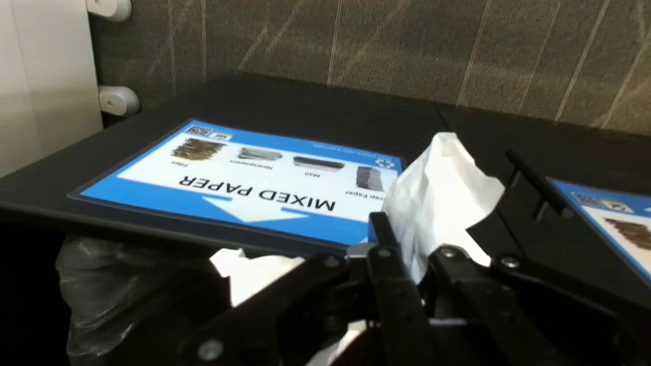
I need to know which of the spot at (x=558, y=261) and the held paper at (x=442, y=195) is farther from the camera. the spot at (x=558, y=261)
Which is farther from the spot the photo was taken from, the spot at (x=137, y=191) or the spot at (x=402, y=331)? the spot at (x=137, y=191)
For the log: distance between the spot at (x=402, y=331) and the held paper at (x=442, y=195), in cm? 6.4 cm
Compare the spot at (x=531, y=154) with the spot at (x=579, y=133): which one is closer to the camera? the spot at (x=531, y=154)
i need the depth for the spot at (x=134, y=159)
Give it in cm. 37.5 cm
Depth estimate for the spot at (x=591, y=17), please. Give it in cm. 77.2 cm
